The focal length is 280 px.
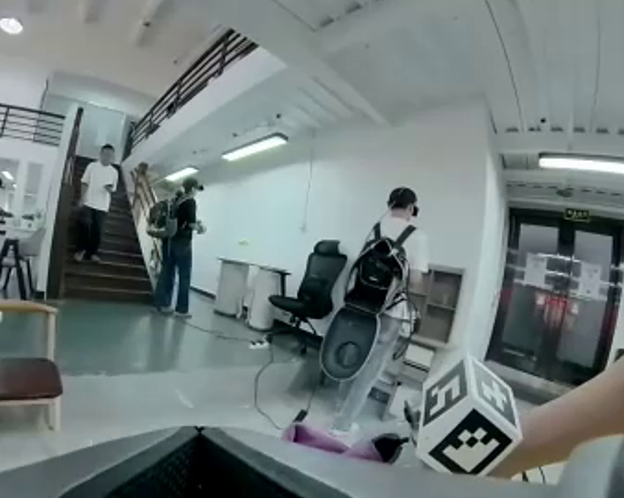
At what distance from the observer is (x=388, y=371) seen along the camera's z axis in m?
2.42

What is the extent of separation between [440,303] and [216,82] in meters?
3.16

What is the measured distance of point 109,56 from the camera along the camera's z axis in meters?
5.09

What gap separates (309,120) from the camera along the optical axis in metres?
3.48

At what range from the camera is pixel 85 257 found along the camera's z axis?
2.86m

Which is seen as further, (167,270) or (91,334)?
(167,270)

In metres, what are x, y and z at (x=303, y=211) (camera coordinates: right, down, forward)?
(-0.094, -0.472, 3.584)

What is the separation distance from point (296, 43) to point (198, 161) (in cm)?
361.6

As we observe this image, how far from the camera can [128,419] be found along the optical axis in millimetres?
1170

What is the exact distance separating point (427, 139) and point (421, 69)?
647 mm

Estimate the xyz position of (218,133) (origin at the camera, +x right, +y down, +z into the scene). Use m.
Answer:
(-1.164, -1.608, 3.574)

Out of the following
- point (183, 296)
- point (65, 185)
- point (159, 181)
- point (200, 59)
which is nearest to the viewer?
point (65, 185)

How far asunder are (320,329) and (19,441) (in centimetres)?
287.7

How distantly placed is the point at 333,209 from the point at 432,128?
4.319 ft

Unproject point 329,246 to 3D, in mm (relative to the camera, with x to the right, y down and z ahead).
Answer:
(194, -31, 3193)

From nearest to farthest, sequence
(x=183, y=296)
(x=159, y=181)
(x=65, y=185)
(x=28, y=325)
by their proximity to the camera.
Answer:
(x=28, y=325) < (x=65, y=185) < (x=183, y=296) < (x=159, y=181)

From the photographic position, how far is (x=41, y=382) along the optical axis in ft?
2.12

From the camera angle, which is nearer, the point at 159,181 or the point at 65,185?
the point at 65,185

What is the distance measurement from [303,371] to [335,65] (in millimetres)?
2620

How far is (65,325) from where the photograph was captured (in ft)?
5.10

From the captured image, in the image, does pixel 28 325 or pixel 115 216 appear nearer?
pixel 28 325

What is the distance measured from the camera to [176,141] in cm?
370.1

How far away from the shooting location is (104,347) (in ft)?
4.70
